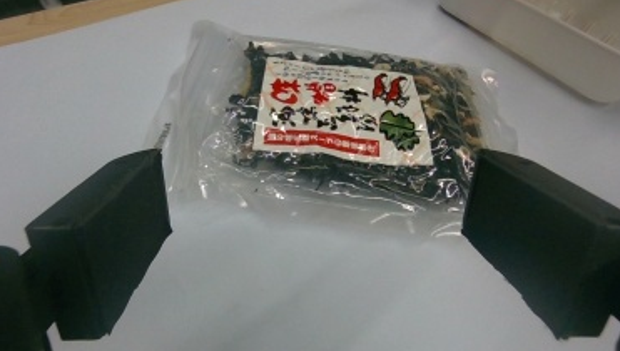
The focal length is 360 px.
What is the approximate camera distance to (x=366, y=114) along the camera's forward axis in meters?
0.261

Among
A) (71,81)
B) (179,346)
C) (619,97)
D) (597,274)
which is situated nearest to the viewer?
(597,274)

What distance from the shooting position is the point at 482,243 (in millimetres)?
91

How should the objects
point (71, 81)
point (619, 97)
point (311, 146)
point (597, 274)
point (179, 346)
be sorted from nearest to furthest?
point (597, 274), point (179, 346), point (311, 146), point (71, 81), point (619, 97)

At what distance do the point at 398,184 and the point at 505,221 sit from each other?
152 mm

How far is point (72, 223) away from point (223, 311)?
14.4cm

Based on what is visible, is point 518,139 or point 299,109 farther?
point 518,139

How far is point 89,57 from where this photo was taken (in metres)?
0.292

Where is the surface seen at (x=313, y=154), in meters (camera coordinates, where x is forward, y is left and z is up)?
(0.236, -0.002, 0.013)

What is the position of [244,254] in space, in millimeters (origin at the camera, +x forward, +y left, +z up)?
(209, 38, -47)

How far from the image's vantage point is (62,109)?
0.255 meters

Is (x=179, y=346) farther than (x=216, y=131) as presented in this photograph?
No

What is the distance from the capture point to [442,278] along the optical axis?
22.2 centimetres

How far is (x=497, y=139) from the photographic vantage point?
0.284 m

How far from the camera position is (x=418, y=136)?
0.254 meters

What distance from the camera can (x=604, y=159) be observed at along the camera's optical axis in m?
0.315

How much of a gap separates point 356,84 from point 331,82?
0.77 inches

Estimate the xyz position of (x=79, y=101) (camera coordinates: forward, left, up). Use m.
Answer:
(0.262, 0.172, 0.056)

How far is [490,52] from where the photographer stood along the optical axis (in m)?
0.392

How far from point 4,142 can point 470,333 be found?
0.314m

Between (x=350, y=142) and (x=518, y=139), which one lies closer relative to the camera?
(x=350, y=142)

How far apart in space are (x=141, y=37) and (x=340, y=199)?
23.8 centimetres

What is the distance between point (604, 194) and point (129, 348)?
0.344 metres
